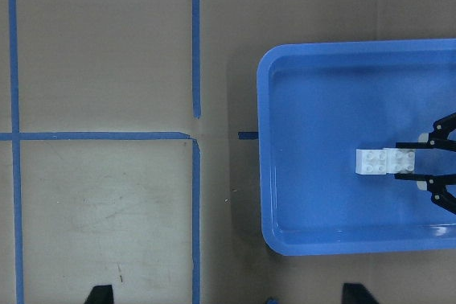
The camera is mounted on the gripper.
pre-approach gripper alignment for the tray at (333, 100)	right by 0.16 m and up by 0.09 m
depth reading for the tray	0.50 m
